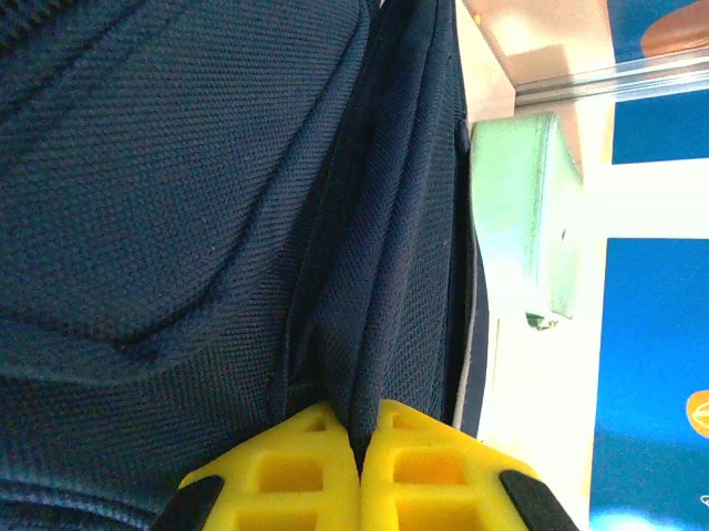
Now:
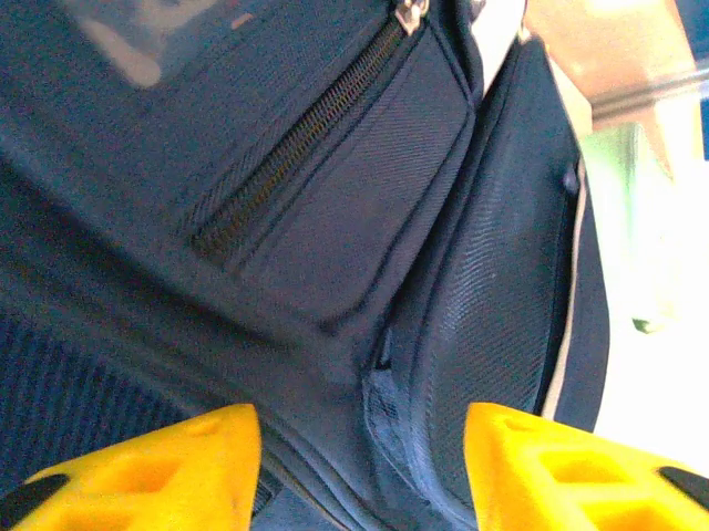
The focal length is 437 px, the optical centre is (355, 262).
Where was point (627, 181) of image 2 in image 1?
[538, 173]
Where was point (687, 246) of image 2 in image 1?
[586, 245]
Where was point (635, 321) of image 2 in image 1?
[529, 315]
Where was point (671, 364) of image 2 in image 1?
[559, 359]
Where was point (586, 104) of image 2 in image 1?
[510, 89]
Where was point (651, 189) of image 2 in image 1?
[560, 184]
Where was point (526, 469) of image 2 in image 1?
on the gripper
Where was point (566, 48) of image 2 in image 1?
[496, 24]
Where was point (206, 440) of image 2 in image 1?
on the gripper
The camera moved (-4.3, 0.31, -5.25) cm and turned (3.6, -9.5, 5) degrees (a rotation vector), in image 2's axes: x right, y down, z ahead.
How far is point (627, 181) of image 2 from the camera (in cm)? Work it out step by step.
In image 1: (538, 173)
Lens distortion: small
Corrected for the turn = (538, 173) rotated by (-3.6, 9.5, -5) degrees = (619, 175)
Parallax in x = 619 − 627 = -8 px, too small to triangulate
Depth ≈ 48.0 cm
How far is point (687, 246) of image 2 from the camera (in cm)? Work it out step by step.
In image 1: (586, 245)
Lens distortion: small
Corrected for the turn = (586, 245) rotated by (-3.6, 9.5, -5) degrees = (686, 246)
Parallax in x = 686 − 687 = -1 px, too small to triangulate
Depth ≈ 64.7 cm
